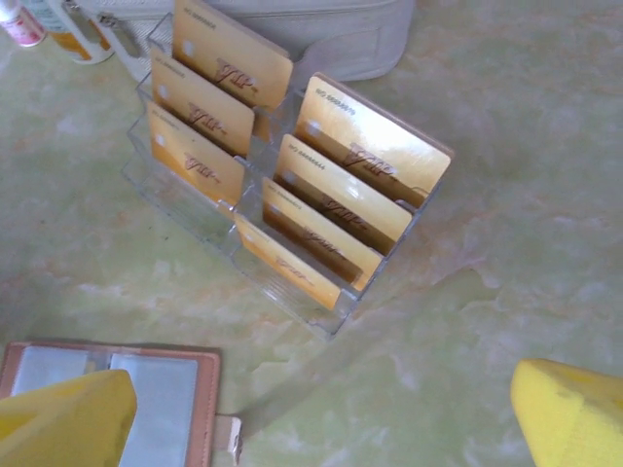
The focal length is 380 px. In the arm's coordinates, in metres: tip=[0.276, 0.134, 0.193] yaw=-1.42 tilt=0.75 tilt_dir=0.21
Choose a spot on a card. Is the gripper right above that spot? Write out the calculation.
Card: pixel (399, 161)
Where the gripper would land: (335, 365)
Error right in the picture ~ 0.039 m
Error up in the picture ~ 0.100 m
Picture right, in the arm's axes = (cos(yaw), sin(yaw)) = (cos(-1.42), sin(-1.42)) = (0.150, -0.989)
Picture up, in the arm's axes = (-sin(yaw), cos(yaw)) = (0.989, 0.150)
Move = error right * picture right + error up * picture up = 0.039 * (0.150, -0.989) + 0.100 * (0.989, 0.150) = (0.105, -0.024) m
New position = tip + move = (0.276, 0.134) + (0.105, -0.024) = (0.381, 0.110) m
Length of the move = sqrt(0.105**2 + (-0.024)**2) = 0.108 m
Lined up (within 0.02 m)? 0.108 >= 0.02, so no
